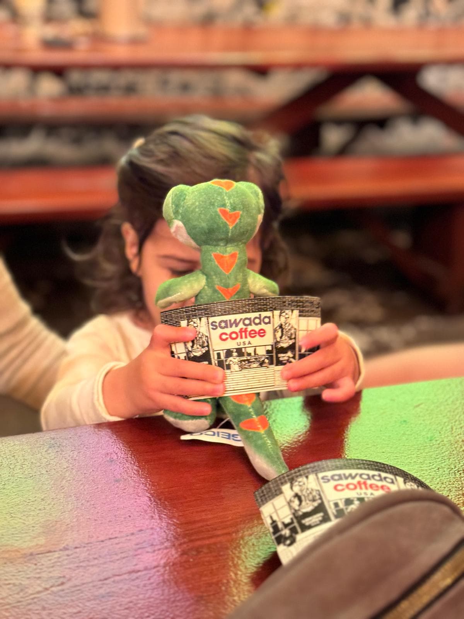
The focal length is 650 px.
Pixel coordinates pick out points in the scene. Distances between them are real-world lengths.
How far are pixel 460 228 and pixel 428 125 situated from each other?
66.5 inches

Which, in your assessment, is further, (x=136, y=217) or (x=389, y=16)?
(x=389, y=16)

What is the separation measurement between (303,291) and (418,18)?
7.17 feet

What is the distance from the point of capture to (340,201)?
7.62ft

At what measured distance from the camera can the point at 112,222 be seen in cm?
122

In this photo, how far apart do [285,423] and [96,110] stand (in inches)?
112

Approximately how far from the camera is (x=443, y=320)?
2.67 metres

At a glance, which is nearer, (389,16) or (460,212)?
(460,212)

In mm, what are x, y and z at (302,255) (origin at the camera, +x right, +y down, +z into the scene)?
(367, -280, 3375)

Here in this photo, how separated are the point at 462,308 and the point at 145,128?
6.77 feet

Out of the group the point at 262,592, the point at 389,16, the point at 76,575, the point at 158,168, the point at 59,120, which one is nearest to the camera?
the point at 262,592

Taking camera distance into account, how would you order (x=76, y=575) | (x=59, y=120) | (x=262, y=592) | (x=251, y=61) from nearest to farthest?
(x=262, y=592)
(x=76, y=575)
(x=251, y=61)
(x=59, y=120)

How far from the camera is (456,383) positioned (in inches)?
28.7

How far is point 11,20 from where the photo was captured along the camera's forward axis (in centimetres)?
332

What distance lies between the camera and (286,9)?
386cm

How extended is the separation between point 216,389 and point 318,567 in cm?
23

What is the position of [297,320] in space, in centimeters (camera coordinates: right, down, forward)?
(6, 1, 60)

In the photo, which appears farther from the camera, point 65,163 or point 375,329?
point 65,163

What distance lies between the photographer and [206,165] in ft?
3.10

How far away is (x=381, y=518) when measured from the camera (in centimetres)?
39

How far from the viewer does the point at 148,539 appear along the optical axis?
0.49 m

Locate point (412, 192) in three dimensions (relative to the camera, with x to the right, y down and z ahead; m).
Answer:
(0.66, -0.43, 2.37)

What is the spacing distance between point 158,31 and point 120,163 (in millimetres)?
2415
